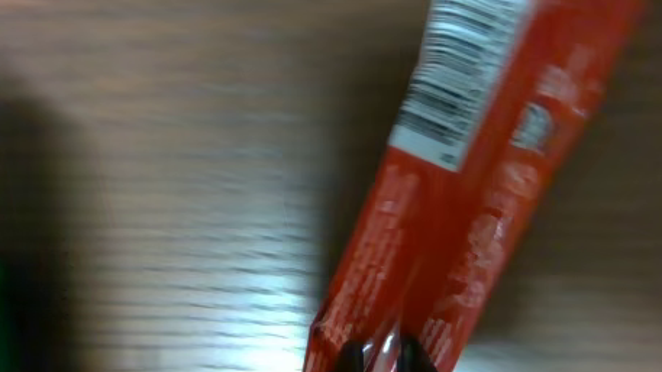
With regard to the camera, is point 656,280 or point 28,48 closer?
point 656,280

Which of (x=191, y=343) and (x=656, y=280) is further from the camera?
(x=191, y=343)

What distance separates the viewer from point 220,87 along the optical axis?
0.101 metres

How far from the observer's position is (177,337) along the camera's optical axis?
0.111 m

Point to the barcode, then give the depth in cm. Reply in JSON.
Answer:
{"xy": [451, 67], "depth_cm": 7.6}

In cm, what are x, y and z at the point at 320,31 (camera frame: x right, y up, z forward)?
(-0.2, 3.1, 9.5)

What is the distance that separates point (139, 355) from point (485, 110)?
96 mm

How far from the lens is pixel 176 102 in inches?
4.05

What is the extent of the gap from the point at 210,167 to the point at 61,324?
0.056m

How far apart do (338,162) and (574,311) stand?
0.058m

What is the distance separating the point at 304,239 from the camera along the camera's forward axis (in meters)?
0.101

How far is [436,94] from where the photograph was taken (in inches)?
3.03

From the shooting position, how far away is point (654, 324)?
8.9cm

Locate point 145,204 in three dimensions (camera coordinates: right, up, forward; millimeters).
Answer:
(-41, -4, 108)

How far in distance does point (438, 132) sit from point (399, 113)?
1.8 cm

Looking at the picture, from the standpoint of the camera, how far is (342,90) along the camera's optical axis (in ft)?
0.313

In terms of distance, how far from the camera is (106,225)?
111 millimetres
